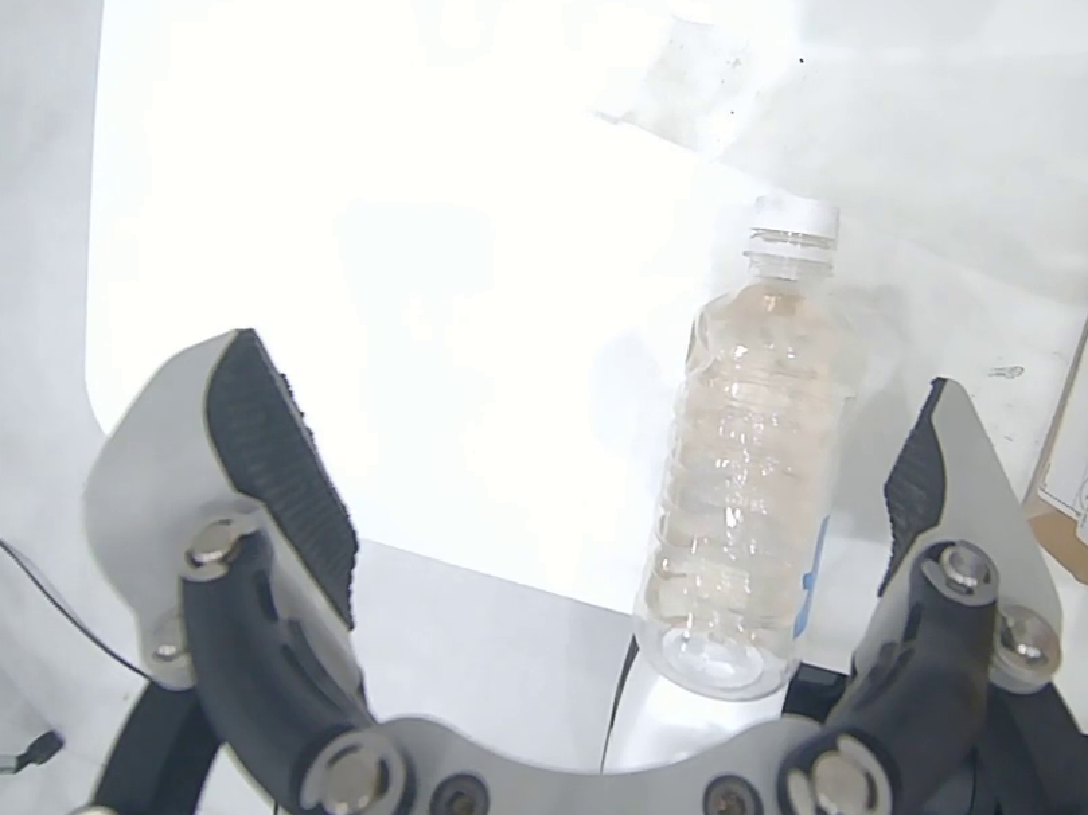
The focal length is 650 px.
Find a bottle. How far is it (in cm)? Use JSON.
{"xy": [771, 359], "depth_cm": 21.5}
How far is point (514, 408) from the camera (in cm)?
29.2
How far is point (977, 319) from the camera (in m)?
0.25
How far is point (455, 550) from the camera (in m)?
0.31
